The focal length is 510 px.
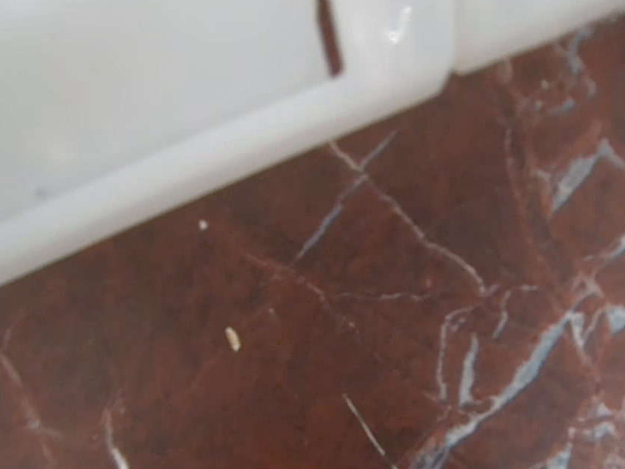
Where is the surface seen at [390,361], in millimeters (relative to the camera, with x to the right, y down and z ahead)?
(15, 23, 95)

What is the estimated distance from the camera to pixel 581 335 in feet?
0.312

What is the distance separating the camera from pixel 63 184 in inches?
2.56

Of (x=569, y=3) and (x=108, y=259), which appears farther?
(x=108, y=259)

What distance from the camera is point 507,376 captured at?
95 mm

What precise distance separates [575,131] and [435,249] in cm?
3.4

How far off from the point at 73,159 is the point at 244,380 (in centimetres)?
4.9

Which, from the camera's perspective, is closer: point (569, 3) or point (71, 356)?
point (569, 3)

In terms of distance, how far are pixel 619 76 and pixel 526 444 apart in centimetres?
6.9

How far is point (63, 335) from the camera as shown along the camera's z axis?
0.320 ft

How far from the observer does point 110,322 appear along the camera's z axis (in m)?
0.098

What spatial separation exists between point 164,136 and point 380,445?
0.065 metres

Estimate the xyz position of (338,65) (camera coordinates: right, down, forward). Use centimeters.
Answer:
(0.3, -1.9, 6.5)

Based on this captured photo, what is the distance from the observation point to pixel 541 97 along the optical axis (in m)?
0.101

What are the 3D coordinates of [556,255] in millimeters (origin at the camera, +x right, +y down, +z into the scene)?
(47, 4, 97)

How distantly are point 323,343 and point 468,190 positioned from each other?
3.9cm

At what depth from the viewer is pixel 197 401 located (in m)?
0.095

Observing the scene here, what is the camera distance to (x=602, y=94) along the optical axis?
0.101 m

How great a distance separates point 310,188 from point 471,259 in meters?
0.034

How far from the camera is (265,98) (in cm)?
6.6
